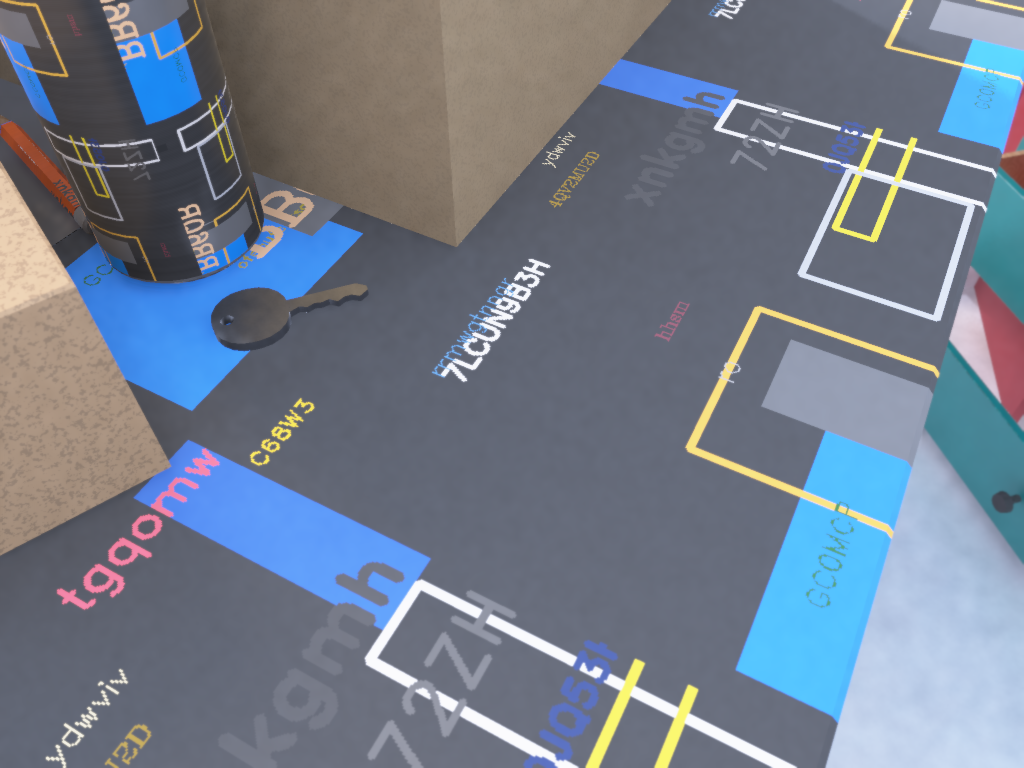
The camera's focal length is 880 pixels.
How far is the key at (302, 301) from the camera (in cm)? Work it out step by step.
Real size: about 4.5 cm
Endpoints: (214, 331), (356, 284)
Size in pixels = sqrt((356 - 214)^2 + (331 - 284)^2) = 150 px
Distance from the camera = focal length * real size / size in pixels = 880 * 4.5 / 150 = 26.4 cm
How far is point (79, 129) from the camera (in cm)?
23.5
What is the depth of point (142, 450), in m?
0.226
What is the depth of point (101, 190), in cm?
25.1
